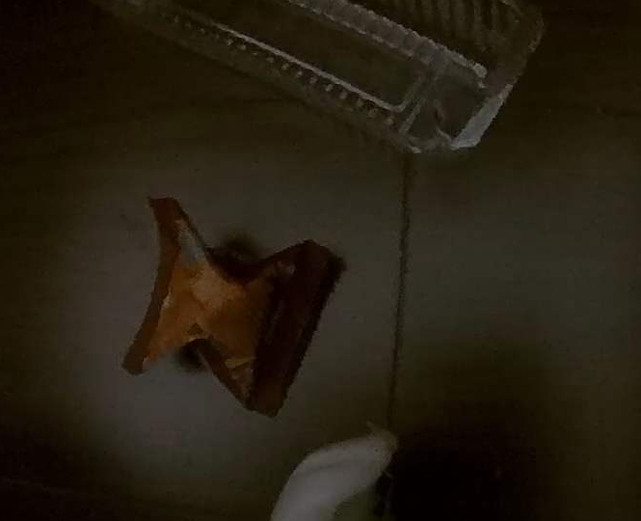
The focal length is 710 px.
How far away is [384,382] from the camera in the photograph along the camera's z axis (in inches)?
9.72

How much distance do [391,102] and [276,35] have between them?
5.4cm

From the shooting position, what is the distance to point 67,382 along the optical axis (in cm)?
27.3

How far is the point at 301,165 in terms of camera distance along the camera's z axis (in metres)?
0.265

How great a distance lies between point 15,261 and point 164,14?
0.400ft

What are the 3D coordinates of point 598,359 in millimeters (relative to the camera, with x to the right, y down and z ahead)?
(96, 31, 233)

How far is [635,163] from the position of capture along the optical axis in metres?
0.240

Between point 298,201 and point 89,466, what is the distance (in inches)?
5.24

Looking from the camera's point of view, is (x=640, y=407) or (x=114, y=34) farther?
(x=114, y=34)

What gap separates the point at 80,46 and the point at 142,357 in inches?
5.76

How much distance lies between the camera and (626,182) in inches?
9.42

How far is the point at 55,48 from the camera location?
29.7 cm

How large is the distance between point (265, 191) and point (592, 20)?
0.142 metres

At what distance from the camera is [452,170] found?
0.829 feet

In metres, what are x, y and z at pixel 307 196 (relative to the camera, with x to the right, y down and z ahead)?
(-0.005, -0.024, 0.262)

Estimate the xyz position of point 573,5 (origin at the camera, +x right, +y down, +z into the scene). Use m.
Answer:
(0.096, -0.102, 0.253)

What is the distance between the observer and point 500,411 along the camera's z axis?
0.237 m

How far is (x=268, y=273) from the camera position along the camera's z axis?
239 millimetres

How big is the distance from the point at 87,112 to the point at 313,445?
167 millimetres
